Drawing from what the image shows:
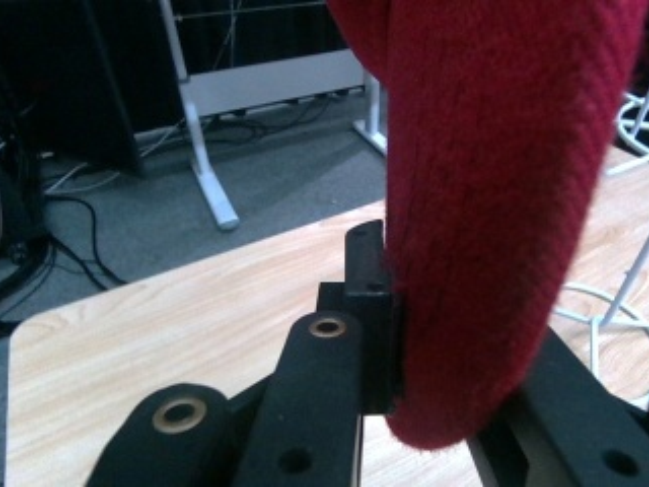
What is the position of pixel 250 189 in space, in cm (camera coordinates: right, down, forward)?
(-27.7, -20.4, 169.6)

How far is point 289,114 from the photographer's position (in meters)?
2.184

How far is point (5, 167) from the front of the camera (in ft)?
4.648

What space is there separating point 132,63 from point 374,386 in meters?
2.009

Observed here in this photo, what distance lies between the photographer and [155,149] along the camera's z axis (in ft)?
6.347

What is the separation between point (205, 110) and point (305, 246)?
1309 mm

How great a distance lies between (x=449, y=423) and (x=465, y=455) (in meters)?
0.274

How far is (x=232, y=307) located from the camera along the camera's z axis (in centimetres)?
42.7

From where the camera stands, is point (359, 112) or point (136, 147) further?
point (359, 112)

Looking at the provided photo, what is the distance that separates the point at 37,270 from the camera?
1394 millimetres

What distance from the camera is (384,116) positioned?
211.0 centimetres

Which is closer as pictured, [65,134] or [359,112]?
[65,134]

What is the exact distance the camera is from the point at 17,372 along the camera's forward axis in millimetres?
383

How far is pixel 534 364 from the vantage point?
0.215 feet

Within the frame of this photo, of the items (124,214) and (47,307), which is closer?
(47,307)

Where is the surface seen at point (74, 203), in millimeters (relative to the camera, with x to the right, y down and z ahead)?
(-913, -145, 1671)

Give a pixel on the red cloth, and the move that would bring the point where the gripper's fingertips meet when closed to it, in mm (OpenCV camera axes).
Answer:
(493, 203), offset (4, -7, -56)

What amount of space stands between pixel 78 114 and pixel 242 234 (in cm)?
69.3
